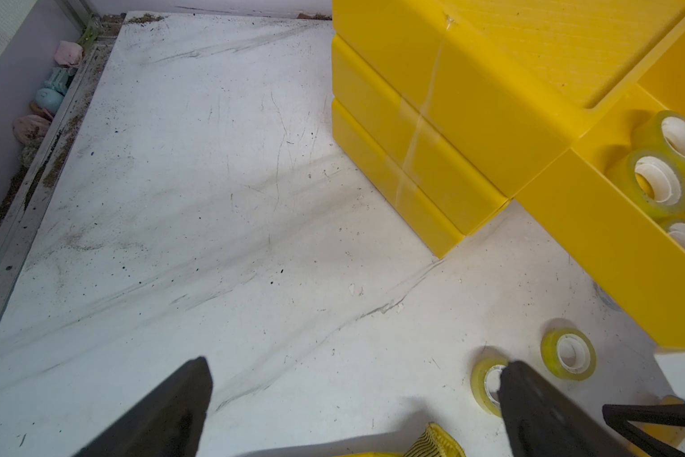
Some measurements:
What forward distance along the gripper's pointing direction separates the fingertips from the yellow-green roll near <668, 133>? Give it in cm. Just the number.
17.6
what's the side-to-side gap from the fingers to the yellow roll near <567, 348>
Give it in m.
right: 0.225
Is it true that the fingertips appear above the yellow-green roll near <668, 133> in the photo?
no
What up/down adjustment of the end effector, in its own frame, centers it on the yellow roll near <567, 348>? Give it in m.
down: 0.185
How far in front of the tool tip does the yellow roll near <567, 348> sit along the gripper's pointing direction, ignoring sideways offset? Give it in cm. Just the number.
16.3
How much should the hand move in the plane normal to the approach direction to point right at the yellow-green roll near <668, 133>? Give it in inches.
right: 9.7, up: 1.1
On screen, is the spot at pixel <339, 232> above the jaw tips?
yes
